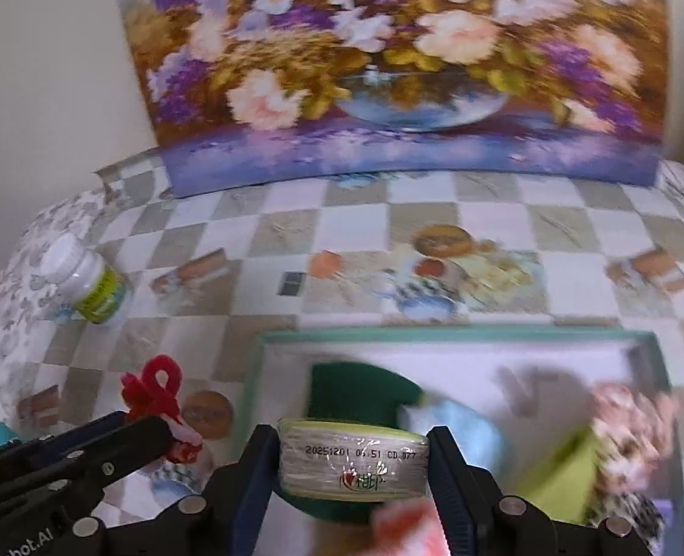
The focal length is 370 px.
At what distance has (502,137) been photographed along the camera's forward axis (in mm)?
340

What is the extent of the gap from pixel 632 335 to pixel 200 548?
0.280m

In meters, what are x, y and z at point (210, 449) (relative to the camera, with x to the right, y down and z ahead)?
(-0.099, 0.124, 0.244)

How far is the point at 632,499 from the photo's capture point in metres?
0.124

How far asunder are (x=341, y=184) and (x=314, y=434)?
1.071 feet

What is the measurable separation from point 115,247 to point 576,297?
0.520 m

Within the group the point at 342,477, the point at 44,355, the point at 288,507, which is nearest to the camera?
the point at 342,477

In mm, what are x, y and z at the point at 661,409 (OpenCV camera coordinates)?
(207, 74, 163)

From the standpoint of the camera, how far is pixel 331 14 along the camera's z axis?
29.8 cm

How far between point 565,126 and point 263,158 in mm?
327

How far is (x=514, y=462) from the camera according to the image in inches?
7.71

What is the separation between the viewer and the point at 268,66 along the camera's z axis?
0.339 metres

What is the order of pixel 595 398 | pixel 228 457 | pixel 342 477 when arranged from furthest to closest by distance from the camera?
pixel 228 457 > pixel 595 398 > pixel 342 477

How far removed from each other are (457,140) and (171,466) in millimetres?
396

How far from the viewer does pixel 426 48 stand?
304 mm

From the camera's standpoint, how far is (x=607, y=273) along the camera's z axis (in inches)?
10.47

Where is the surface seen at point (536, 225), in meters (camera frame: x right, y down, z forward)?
(0.177, -0.054, 0.310)

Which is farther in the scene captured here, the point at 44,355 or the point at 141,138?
the point at 141,138

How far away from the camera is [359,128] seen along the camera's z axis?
0.366 metres

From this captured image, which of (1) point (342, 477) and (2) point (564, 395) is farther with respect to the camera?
(2) point (564, 395)

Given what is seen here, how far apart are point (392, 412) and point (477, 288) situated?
0.427ft

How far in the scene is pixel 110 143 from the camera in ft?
1.678

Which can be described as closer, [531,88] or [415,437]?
[415,437]
